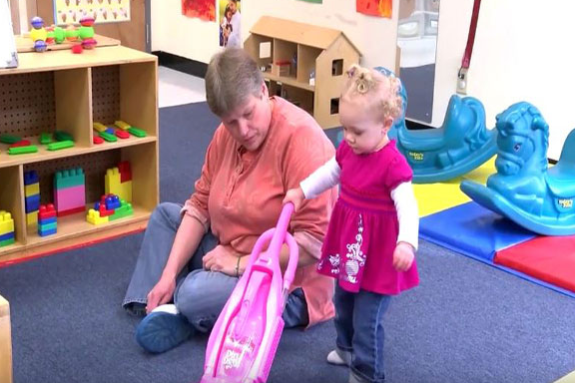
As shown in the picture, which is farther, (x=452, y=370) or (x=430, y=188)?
(x=430, y=188)

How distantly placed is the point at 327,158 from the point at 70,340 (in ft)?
3.19

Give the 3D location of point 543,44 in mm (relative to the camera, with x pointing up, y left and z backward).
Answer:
(754, -1310, -4185)

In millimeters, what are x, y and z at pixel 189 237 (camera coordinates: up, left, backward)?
(-146, 310, -2571)

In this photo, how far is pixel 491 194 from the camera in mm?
3294

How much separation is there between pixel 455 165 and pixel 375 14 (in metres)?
1.42

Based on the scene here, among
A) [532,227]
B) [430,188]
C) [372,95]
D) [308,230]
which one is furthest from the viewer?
[430,188]

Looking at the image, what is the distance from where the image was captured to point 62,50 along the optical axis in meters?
3.31

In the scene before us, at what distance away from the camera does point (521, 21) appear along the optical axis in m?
4.26

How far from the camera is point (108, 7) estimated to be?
639cm

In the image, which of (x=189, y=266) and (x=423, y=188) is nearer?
(x=189, y=266)

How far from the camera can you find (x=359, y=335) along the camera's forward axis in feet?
7.02

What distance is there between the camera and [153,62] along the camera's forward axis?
332 centimetres

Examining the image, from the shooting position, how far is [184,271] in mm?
2666

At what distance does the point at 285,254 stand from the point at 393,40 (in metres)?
2.91

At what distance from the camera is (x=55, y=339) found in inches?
99.1

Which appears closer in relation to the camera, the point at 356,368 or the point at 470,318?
the point at 356,368

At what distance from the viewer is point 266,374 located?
6.49ft

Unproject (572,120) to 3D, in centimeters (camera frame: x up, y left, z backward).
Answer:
(36, -144, -414)

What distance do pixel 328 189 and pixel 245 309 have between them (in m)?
0.46

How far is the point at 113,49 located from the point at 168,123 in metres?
1.77

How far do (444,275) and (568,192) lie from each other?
73cm

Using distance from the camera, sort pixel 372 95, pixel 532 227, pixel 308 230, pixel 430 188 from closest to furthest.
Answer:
pixel 372 95
pixel 308 230
pixel 532 227
pixel 430 188
